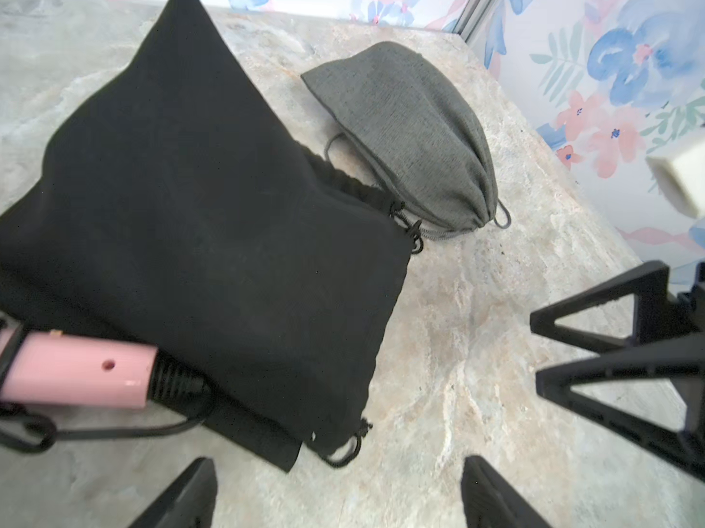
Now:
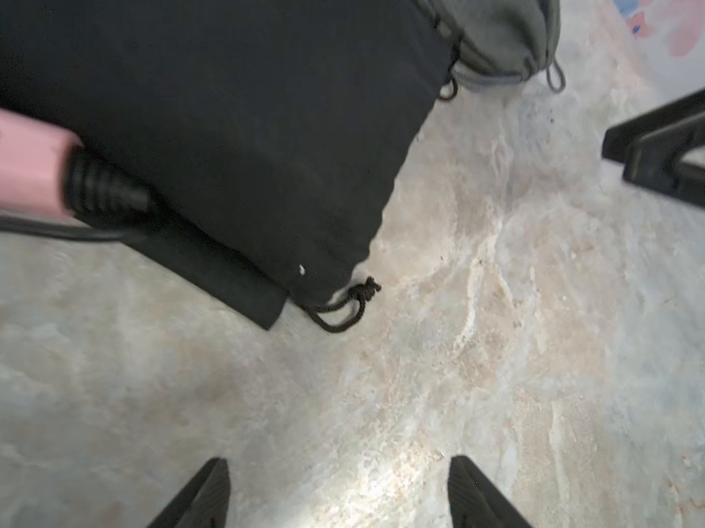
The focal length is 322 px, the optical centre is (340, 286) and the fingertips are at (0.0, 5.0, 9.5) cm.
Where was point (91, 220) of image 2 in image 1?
[161, 401]
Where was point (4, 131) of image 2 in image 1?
[118, 360]
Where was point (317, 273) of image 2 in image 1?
[325, 433]
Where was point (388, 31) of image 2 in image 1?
[366, 238]
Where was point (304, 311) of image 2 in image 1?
[314, 452]
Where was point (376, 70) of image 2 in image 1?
[359, 270]
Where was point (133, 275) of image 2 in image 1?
[188, 438]
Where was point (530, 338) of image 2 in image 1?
[499, 450]
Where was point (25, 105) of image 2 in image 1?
[126, 332]
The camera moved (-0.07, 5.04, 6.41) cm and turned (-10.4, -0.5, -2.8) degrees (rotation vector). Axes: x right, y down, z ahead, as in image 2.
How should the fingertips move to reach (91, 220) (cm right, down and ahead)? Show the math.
In image 1: (161, 401)
Lens distortion: small, but non-square pixels can throw off triangulation
Depth ≈ 14.0 cm
Right of the camera ≈ -10.8 cm
Down from the camera ≈ -2.7 cm
From the fingertips = (right, down, depth) - fingertips = (-10.8, -2.7, 14.0) - (0.0, 5.0, 9.5) = (-10.8, -7.7, 4.5) cm
Between the fingers? no
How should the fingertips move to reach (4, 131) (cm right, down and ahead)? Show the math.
In image 1: (118, 360)
Lens distortion: small, but non-square pixels can throw off triangulation
Depth ≈ 11.3 cm
Right of the camera ≈ -11.8 cm
Down from the camera ≈ -5.1 cm
From the fingertips = (right, down, depth) - fingertips = (-11.8, -5.1, 11.3) - (0.0, 5.0, 9.5) = (-11.8, -10.1, 1.8) cm
Between the fingers? no
